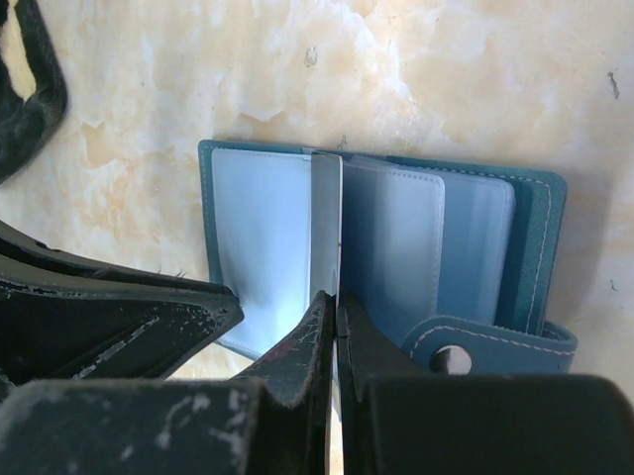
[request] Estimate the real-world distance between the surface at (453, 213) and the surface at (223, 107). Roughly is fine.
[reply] About 130 millimetres.
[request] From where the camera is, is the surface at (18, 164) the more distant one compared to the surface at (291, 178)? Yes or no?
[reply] Yes.
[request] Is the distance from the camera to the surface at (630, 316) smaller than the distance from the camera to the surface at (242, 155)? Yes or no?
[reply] Yes.
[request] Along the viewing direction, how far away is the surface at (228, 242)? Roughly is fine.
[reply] About 205 millimetres.
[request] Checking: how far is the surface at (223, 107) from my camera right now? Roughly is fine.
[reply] About 204 millimetres.
